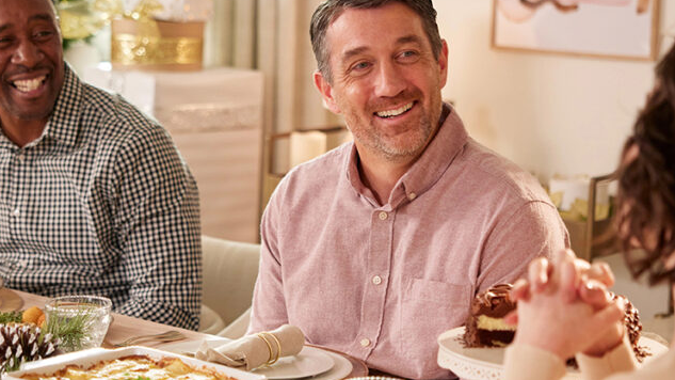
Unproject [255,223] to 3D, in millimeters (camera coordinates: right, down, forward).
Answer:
(-398, 163, 6086)

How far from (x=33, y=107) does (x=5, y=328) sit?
116 cm

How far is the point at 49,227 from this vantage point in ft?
9.40

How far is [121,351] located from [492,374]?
1.66 feet

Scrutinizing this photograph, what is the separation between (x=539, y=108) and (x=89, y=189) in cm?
279

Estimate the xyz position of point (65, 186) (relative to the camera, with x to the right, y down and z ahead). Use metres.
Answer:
(-0.63, -0.01, 2.86)

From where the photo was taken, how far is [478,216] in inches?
83.6

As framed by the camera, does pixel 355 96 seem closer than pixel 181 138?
Yes

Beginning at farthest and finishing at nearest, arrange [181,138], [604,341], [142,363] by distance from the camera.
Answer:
1. [181,138]
2. [142,363]
3. [604,341]

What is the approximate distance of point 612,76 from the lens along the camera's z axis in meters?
4.93

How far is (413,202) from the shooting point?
2.19 metres

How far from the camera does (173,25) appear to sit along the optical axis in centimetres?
565

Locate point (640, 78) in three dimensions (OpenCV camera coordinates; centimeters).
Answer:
(115, -42, 484)

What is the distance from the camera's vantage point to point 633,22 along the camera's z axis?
190 inches

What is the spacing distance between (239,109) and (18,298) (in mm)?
3502

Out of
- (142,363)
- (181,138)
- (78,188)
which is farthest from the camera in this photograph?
(181,138)

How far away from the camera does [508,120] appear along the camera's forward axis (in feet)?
17.5

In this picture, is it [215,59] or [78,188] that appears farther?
[215,59]

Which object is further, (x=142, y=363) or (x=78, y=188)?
(x=78, y=188)

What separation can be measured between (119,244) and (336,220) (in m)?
0.78

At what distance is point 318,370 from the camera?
6.09ft

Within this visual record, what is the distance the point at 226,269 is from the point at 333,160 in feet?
2.42

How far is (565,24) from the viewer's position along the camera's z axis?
5031 millimetres
